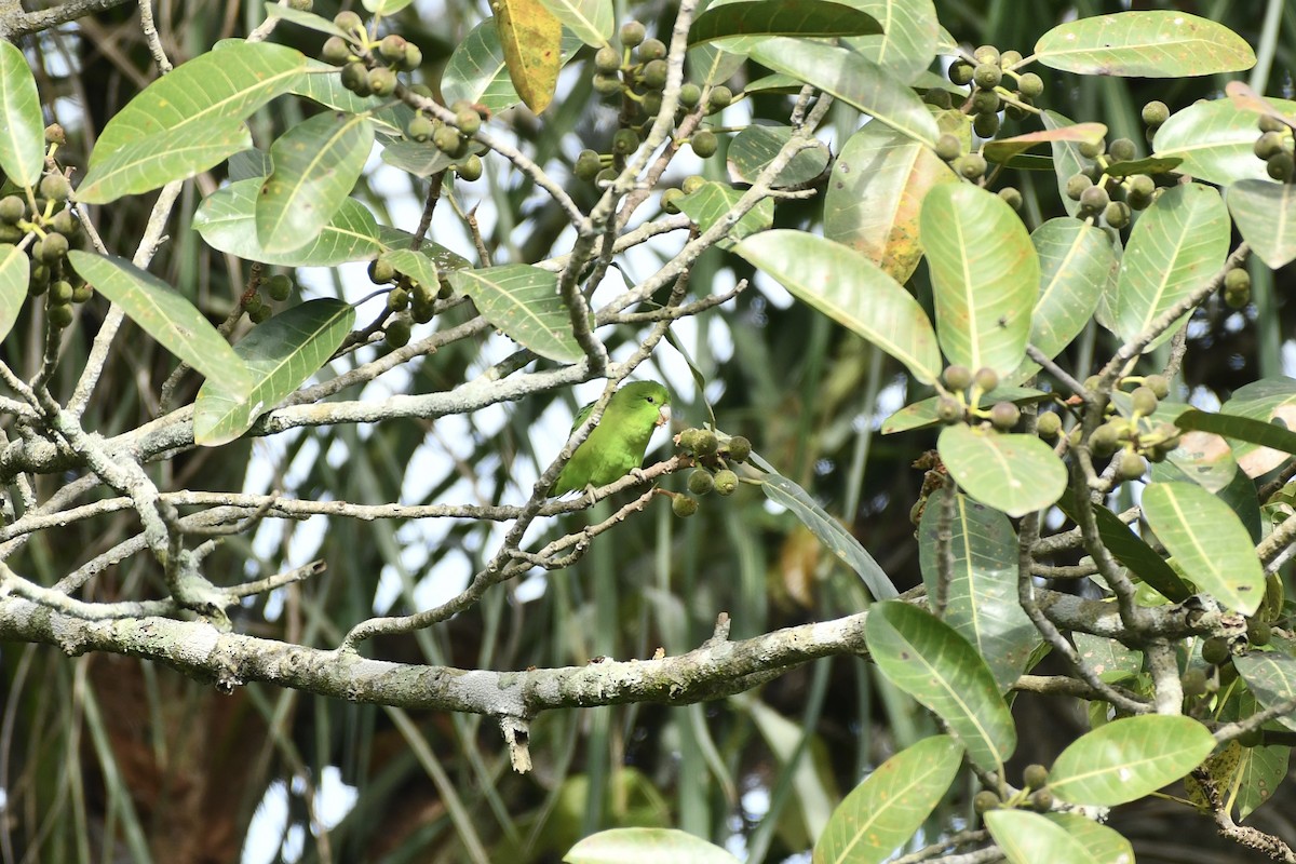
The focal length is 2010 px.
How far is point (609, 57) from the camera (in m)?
1.24
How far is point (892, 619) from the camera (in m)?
1.15
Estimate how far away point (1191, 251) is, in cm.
123.3
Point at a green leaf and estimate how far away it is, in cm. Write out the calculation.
Position in the image: (1143, 46)
Endpoints: (1037, 44), (1250, 46)
Span in pixels = √((1250 - 1037)² + (46 - 44)²) = 213 px
Physical span ≈ 14.0 cm
Depth = focal length · physical span / span in pixels = 2010 · 14.0 / 213 = 132.1 cm
